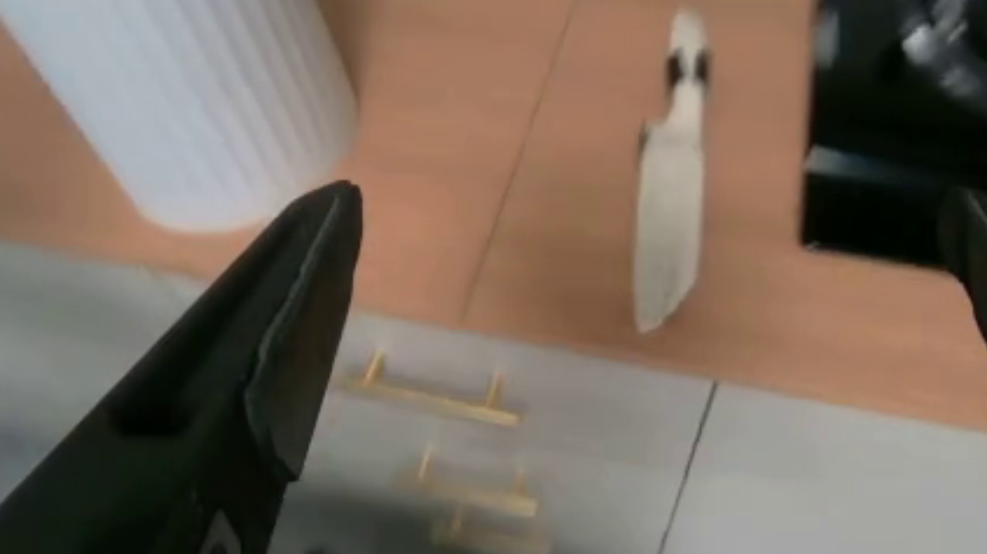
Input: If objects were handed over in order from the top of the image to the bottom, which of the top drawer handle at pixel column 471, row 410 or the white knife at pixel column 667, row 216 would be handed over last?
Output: the top drawer handle
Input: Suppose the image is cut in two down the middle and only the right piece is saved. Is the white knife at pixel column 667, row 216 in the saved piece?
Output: yes
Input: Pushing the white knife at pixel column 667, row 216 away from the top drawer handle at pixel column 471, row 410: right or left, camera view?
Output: right
